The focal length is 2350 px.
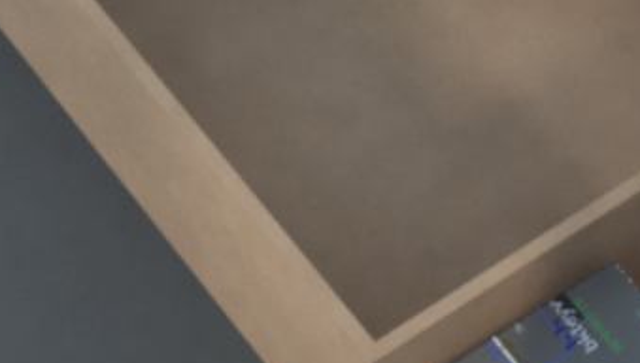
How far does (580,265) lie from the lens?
1.054m

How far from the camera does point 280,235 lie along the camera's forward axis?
1010mm

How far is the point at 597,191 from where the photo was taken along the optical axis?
1164mm

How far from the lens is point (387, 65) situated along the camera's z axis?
3.928 ft

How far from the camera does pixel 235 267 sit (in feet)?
3.521

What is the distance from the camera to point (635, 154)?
1.176 metres
